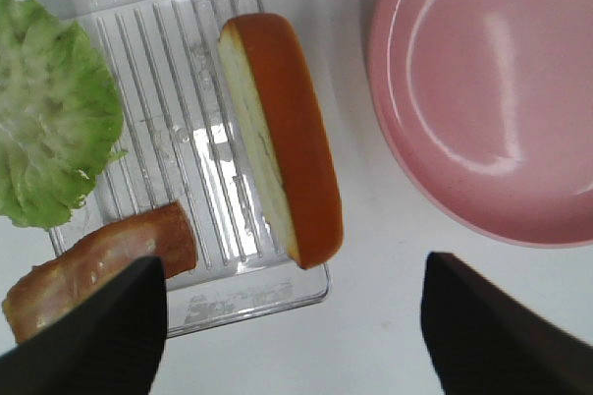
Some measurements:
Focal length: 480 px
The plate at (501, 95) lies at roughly 0.29 m from the camera.
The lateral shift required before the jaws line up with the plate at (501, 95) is 0.13 m right.
